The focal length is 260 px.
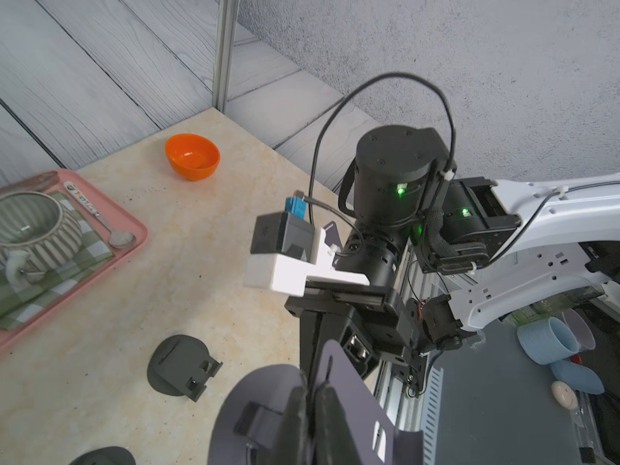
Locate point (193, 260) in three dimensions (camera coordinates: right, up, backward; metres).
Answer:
(-0.224, -0.053, -0.492)

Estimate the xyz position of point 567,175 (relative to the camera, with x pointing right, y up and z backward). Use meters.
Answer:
(0.547, 0.112, -0.572)

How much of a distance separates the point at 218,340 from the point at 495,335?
713 millimetres

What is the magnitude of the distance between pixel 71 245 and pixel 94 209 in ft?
0.359

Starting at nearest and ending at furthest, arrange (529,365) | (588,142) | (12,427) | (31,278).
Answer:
(12,427) < (31,278) < (588,142) < (529,365)

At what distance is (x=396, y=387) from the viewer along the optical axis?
50.4 centimetres

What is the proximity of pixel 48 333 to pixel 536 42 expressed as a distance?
887 mm

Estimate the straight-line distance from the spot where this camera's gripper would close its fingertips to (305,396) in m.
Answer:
0.008

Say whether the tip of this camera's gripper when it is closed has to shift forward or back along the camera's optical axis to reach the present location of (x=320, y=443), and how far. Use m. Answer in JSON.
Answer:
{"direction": "back", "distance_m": 0.028}

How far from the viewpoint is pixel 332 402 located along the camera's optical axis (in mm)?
79

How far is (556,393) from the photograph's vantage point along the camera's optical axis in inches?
25.47

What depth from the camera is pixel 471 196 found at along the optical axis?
0.247 m

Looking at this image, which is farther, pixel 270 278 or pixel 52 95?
pixel 52 95

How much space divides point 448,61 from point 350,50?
20.1cm

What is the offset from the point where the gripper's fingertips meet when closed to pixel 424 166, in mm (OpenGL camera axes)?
(80, 97, -89)

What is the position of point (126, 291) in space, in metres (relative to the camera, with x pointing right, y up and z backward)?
(-0.303, -0.093, -0.417)

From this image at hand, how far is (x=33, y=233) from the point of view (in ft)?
1.201

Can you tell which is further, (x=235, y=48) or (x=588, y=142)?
(x=235, y=48)

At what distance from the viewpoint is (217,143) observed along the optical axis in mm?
705

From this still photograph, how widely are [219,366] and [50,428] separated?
0.668 feet

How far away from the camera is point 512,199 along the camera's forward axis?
0.250m

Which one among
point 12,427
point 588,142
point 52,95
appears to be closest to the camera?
point 12,427

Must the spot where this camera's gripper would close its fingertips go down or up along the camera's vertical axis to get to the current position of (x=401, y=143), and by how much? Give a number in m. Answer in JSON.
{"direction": "up", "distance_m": 0.115}

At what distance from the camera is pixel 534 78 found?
1.659ft

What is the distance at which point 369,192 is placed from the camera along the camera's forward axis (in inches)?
7.72

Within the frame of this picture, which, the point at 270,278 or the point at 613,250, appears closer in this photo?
the point at 270,278

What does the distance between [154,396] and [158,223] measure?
0.949 ft
